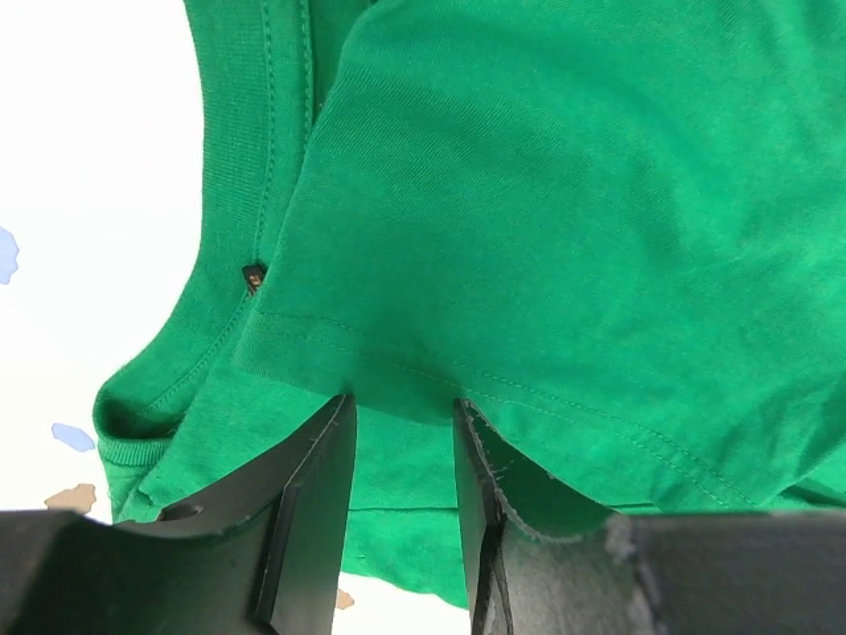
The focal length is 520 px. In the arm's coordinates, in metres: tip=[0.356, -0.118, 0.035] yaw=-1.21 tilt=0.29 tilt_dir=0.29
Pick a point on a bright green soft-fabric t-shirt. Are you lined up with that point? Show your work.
Bright green soft-fabric t-shirt: at (555, 199)
Going straight down, the gripper lands at: (403, 380)
Offset right in the image ≈ 0.040 m
Offset up in the image ≈ 0.057 m
Image right, in the arm's axes = (cos(yaw), sin(yaw)) = (cos(-1.21), sin(-1.21)) = (0.353, -0.936)
Image up, in the arm's axes = (-sin(yaw), cos(yaw)) = (0.936, 0.353)
Move = offset right * image right + offset up * image up = 0.040 * (0.353, -0.936) + 0.057 * (0.936, 0.353) = (0.067, -0.017) m
Goal = tip + move = (0.356, -0.118) + (0.067, -0.017) = (0.423, -0.135) m
Length of the move = sqrt(0.067^2 + (-0.017)^2) = 0.069 m
Lined up (within 0.02 m)? 0.069 >= 0.02, so no
